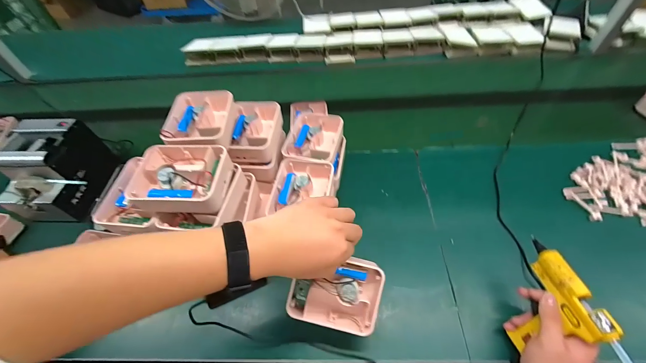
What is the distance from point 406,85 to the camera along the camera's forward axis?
91.2 centimetres

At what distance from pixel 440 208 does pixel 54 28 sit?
278.9 centimetres

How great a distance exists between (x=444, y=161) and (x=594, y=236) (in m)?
0.310

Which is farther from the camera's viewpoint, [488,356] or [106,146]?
[106,146]

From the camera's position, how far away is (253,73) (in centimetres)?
99.2

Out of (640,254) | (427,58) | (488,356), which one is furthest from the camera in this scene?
(427,58)

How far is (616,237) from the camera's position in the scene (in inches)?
20.45

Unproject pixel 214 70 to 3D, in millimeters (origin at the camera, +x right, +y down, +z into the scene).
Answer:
(-402, -410, 1009)

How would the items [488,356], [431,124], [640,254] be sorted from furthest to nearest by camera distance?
[431,124]
[640,254]
[488,356]

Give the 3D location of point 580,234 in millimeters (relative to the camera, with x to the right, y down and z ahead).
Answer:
(517, 107, 549)

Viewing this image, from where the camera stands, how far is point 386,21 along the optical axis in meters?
1.043

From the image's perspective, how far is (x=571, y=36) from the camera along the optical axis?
0.901 m

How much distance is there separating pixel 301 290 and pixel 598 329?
380 mm

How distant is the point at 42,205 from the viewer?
0.561 meters

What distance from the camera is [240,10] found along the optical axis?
1269 millimetres

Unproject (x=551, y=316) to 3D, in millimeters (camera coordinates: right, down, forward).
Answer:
(306, 181, 366)

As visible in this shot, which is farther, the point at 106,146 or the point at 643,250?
the point at 106,146

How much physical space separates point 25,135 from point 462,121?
103.2cm

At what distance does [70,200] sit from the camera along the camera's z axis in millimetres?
579

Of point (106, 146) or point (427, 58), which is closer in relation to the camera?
point (106, 146)

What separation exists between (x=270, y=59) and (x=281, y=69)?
0.172 feet

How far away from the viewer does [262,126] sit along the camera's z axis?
1.807ft

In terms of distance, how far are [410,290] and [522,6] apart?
1.187 metres
